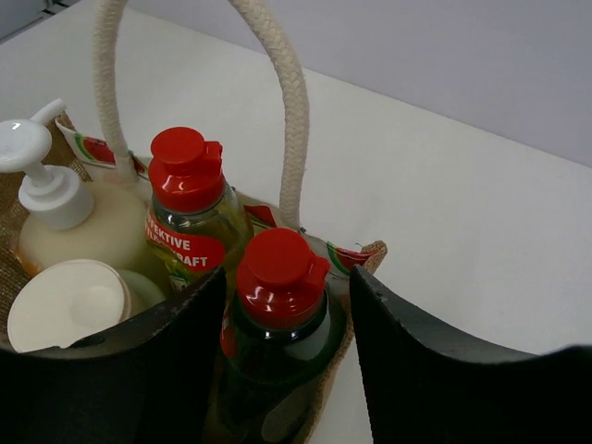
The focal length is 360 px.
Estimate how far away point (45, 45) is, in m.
0.530
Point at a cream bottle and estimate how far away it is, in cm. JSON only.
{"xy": [93, 221], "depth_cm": 21.0}
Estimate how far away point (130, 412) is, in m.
0.063
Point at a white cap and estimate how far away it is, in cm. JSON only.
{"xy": [54, 194], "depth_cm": 18.6}
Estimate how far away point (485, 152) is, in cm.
44.1
